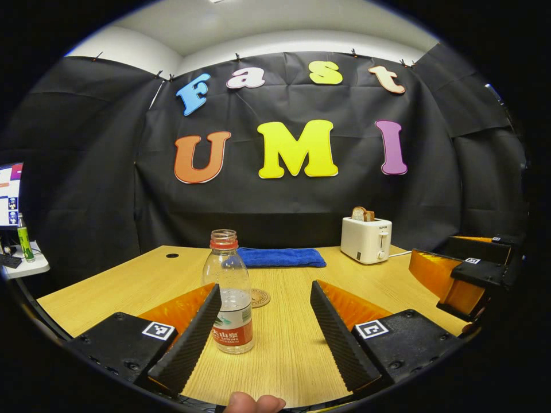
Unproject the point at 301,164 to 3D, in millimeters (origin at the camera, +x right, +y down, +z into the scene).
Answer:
(102, -191, 709)

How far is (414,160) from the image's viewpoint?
0.661m

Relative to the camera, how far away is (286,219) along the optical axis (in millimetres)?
707

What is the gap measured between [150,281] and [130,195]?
604mm

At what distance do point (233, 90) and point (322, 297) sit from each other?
1059 mm

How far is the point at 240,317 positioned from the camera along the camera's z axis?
16.0 centimetres

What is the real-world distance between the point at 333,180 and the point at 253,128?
42.6 centimetres

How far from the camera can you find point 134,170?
73.1cm

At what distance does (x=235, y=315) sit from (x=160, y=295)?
278 millimetres

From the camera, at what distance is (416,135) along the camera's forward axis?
0.640 metres

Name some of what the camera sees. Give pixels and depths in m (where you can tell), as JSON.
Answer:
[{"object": "monitor", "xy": [6, 195]}, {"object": "white toaster", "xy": [367, 238], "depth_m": 0.501}, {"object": "round coaster", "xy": [259, 297], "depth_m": 0.344}, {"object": "wooden table", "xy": [293, 356]}, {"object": "folded blue towel", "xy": [282, 256], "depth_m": 0.578}]

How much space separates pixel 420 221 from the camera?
65.3 centimetres

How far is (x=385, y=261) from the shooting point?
50.5cm

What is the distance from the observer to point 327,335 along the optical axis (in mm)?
85

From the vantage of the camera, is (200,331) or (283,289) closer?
(200,331)

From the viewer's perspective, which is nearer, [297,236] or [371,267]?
[371,267]

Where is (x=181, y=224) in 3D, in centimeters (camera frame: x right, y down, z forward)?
(-42.5, 9.1, 74.5)

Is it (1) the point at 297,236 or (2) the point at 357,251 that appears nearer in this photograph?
(2) the point at 357,251
